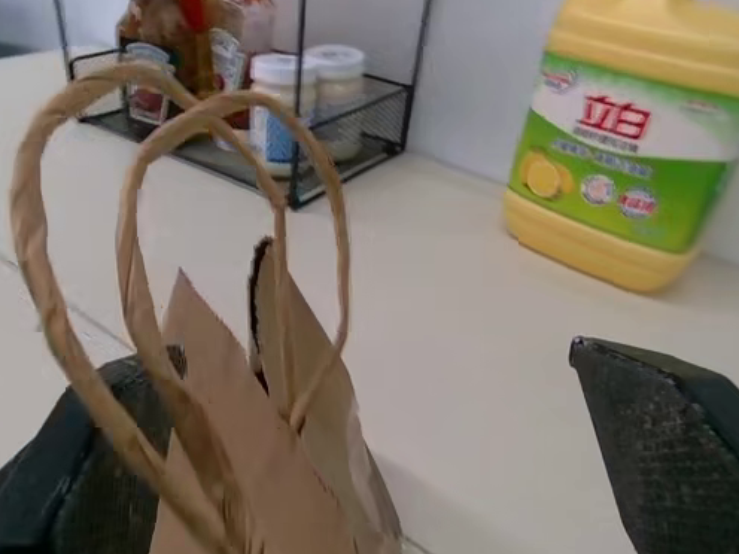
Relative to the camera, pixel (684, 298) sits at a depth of 45.1 cm.
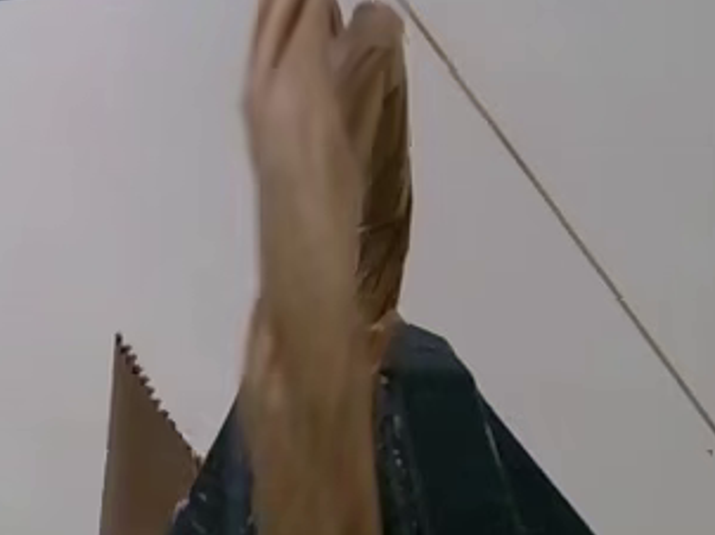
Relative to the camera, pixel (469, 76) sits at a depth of 48.4 cm.
